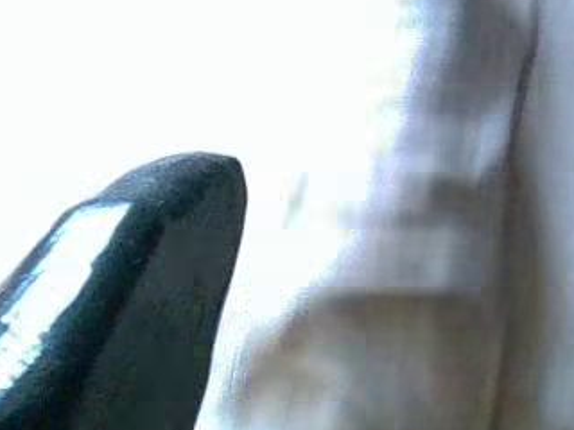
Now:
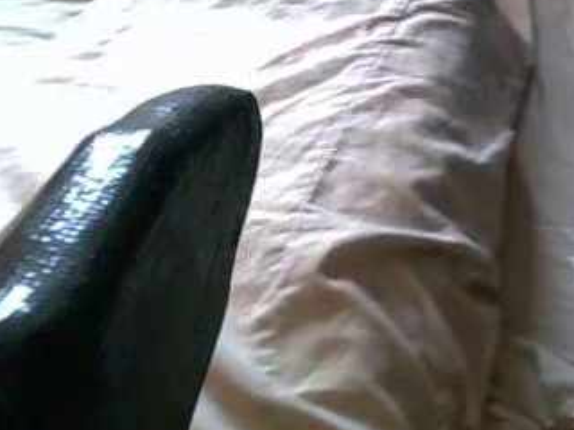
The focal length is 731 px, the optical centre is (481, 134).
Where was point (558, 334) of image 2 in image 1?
[563, 363]
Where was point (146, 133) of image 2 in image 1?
on the gripper
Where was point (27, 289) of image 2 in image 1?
on the gripper
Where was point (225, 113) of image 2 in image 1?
on the gripper
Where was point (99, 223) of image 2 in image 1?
on the gripper
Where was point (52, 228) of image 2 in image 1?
on the gripper
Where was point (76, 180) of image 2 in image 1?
on the gripper
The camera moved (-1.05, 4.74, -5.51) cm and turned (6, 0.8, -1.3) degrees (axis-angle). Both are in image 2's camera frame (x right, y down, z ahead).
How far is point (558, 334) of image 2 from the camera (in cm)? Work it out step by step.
In image 1: (563, 363)
Lens distortion: small
Without the rotation = (563, 363) rotated by (-6, -0.8, 1.3) degrees = (549, 452)
Parallax in y = 452 - 334 = 118 px
Pixels from centre = 452 - 134 = 318 px
Depth = (focal length * move down - pixels from centre * move ahead) / parallax = (731 * 4.74 - 318 * (-5.51)) / 118 = (3464.94 - (-1752.18)) / 118 = 5217.12 / 118 = 44.2 cm
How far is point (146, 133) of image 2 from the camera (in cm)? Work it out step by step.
In image 1: it moves with the camera, so can't triangulate
Depth ~ 7.3 cm
